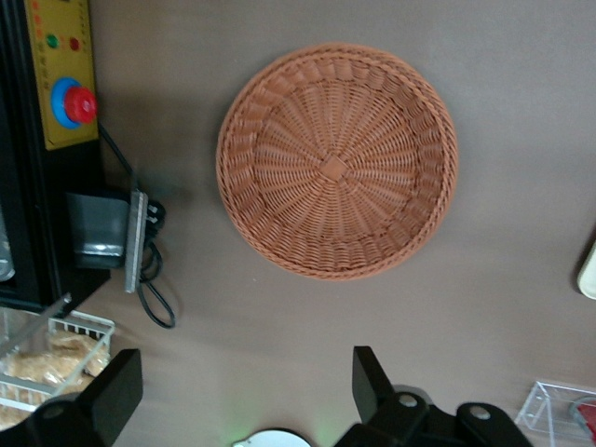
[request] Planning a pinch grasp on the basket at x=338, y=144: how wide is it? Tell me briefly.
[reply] The basket at x=338, y=144 has a width of 0.288 m.
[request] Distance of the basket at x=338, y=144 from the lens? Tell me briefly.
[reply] The basket at x=338, y=144 is at a depth of 0.470 m.
